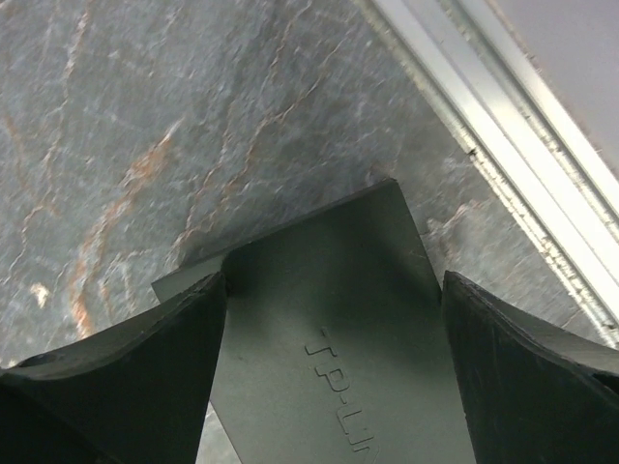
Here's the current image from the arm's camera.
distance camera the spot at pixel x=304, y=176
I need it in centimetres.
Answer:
17.2 centimetres.
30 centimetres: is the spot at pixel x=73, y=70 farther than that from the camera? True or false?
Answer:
False.
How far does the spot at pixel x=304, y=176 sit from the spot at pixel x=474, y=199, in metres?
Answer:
0.070 metres.
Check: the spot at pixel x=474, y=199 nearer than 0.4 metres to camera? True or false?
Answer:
True.
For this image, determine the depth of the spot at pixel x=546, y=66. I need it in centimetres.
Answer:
15.4 centimetres.
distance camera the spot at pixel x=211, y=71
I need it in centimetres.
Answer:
17.0 centimetres.
